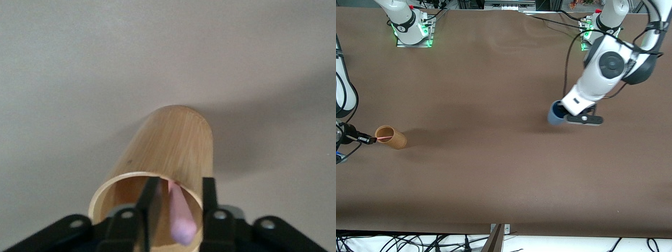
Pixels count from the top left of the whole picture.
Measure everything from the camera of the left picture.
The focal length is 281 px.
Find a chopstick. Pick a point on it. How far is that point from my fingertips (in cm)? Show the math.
Where the fingertips would meet: pixel (182, 194), depth ≈ 16.4 cm
Chopstick: pixel (183, 222), depth ≈ 14.5 cm
Ahead = object depth - fingertip depth = 14.5 - 16.4 = -1.9 cm
Right of the fingertips ≈ 0.1 cm
Down from the fingertips ≈ 0.8 cm
Total distance = sqrt(ahead^2 + right^2 + down^2) = sqrt((-1.9)^2 + 0.1^2 + 0.8^2) = 2.1 cm
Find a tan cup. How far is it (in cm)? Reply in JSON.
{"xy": [174, 142], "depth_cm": 21.7}
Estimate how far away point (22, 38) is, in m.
0.286
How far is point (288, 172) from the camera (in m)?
0.312
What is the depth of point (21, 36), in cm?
28.6
